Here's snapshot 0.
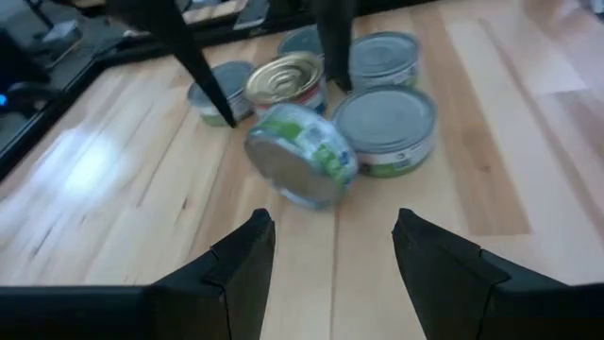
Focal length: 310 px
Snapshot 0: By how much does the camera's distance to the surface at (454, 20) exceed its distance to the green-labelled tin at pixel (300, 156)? About 20.4 cm.
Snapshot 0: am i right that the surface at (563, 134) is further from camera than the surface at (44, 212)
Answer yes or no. No.
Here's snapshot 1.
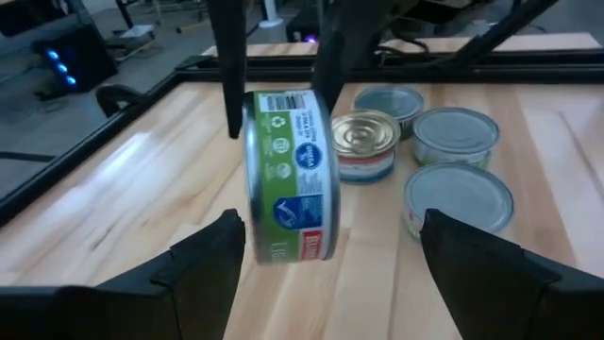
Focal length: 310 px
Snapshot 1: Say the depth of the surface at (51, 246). About 32.4 cm.
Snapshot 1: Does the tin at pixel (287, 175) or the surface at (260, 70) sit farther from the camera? The surface at (260, 70).
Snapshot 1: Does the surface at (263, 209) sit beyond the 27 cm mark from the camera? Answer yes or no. No.
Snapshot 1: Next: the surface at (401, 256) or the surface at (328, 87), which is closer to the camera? The surface at (328, 87).
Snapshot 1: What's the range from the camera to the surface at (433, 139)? About 32.5 cm.
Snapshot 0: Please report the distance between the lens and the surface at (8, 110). About 49.2 cm.
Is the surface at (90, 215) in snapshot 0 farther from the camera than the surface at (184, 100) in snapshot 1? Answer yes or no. No.
